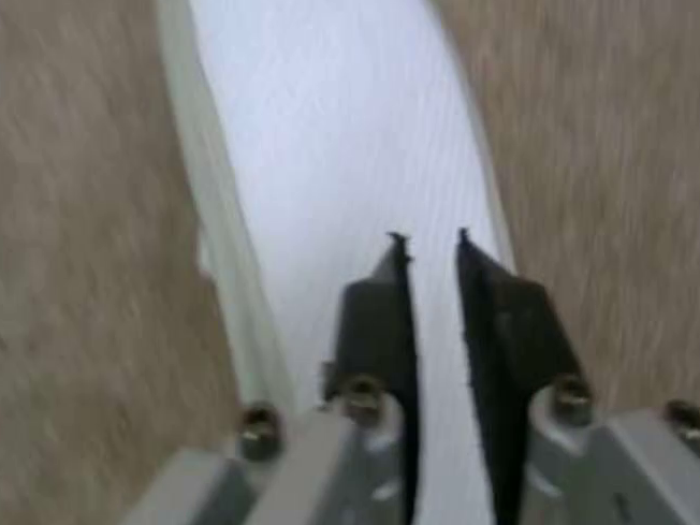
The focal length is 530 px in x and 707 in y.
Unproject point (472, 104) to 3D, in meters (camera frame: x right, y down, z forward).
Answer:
(0.048, -0.046, 0.201)

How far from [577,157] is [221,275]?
15.0 centimetres

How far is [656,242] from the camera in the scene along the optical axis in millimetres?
199

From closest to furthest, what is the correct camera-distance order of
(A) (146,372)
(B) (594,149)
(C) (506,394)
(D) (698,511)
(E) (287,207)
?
(D) (698,511) < (C) (506,394) < (E) (287,207) < (A) (146,372) < (B) (594,149)

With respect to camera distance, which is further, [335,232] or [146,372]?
[146,372]

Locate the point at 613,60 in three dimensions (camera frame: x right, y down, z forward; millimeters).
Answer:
(116, -67, 224)

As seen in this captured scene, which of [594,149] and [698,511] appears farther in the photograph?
[594,149]

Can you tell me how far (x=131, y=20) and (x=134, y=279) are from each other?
0.080 m

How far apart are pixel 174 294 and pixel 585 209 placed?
0.153 m

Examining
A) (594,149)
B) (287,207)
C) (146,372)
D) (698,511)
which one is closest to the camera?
(698,511)

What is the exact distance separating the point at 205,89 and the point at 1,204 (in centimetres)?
9.0

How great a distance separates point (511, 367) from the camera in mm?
93

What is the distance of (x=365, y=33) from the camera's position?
17.3 cm

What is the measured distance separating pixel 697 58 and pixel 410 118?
15.7 centimetres

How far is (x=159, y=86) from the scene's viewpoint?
20.1cm

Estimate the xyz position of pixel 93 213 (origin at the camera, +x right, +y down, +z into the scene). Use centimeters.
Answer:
(-8.5, -1.2, 18.4)

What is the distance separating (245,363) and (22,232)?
0.336ft

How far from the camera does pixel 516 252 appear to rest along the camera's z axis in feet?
0.631

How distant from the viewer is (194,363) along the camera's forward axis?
171 millimetres

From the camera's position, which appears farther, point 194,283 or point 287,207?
point 194,283

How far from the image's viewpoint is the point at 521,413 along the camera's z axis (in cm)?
8.8

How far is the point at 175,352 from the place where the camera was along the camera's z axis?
0.172m

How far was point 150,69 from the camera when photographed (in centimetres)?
20.3
